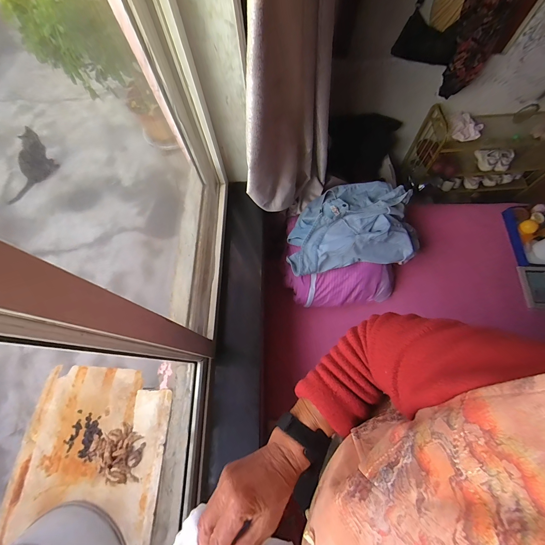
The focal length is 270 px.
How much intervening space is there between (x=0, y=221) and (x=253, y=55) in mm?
2578

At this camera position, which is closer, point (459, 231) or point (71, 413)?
point (71, 413)

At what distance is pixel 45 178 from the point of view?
2.161m

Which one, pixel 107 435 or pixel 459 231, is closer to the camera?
pixel 107 435

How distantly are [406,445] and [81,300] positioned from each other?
1.111 feet

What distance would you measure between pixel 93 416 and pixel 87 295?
898 millimetres

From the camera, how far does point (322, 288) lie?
44.73 inches

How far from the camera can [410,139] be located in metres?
1.660

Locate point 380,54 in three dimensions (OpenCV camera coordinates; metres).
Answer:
(0.489, -0.989, 1.213)

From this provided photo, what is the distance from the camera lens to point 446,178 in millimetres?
1662

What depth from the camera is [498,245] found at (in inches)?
49.48

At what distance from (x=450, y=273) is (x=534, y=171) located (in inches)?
49.76

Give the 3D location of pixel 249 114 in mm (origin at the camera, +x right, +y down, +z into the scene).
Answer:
(-56, -379, 643)

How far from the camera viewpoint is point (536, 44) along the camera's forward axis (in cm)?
119.8

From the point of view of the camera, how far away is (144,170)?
6.601 feet

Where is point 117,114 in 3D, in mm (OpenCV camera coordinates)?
(-1314, -1337, 2265)

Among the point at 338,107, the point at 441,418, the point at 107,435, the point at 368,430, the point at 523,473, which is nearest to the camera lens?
the point at 523,473

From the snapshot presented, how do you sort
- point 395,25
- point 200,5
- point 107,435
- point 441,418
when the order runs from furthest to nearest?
point 395,25
point 107,435
point 200,5
point 441,418

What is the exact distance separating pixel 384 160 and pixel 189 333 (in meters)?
1.493

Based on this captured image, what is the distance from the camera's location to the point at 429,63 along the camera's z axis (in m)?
1.171

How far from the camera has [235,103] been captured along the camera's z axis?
0.820 m

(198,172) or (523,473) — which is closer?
(523,473)

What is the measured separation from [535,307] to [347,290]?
925mm
